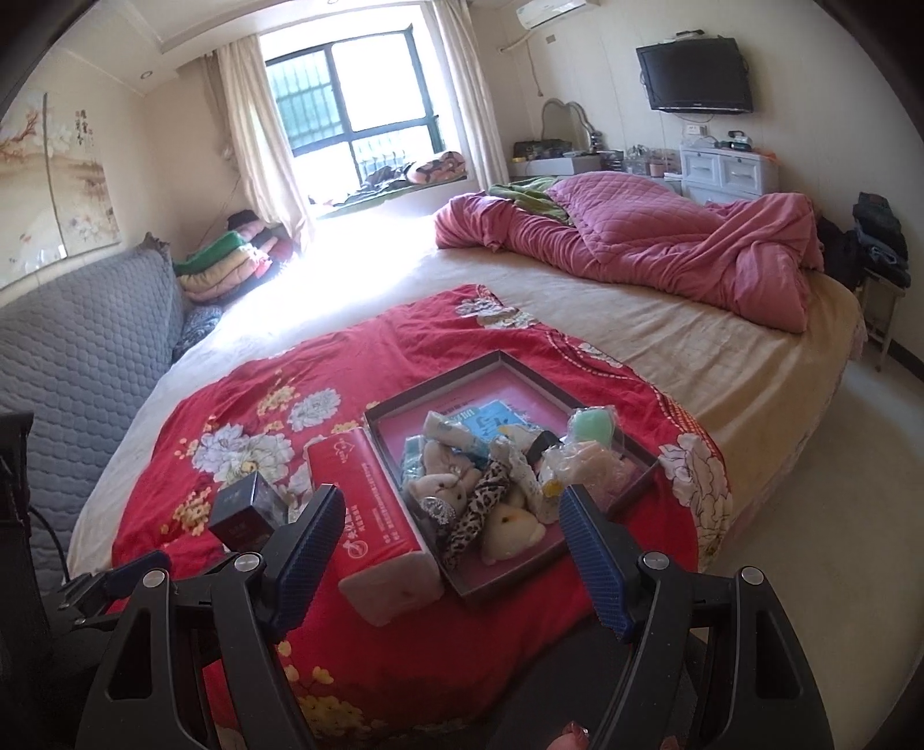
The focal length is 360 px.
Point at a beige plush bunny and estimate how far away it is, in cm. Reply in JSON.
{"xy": [445, 488], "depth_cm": 29.7}
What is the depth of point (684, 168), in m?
1.430
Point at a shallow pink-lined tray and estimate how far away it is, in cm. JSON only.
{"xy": [520, 375], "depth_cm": 50.7}
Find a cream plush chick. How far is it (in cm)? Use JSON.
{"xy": [511, 528], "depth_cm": 28.3}
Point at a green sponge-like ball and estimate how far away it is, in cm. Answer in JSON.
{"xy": [595, 427], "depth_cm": 33.0}
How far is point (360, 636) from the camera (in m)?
0.257
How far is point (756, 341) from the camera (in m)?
0.444
